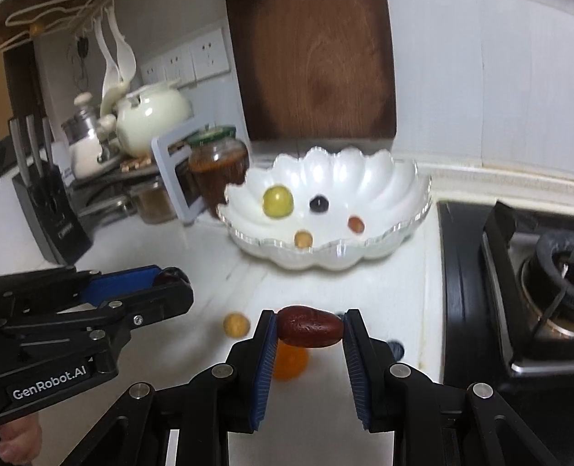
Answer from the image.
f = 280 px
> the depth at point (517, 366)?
Estimated at 156 millimetres.
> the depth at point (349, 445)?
Estimated at 161 millimetres.
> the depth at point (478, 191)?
Estimated at 406 millimetres.
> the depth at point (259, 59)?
Estimated at 415 millimetres.
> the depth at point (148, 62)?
Estimated at 514 millimetres.
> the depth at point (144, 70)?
Estimated at 530 millimetres.
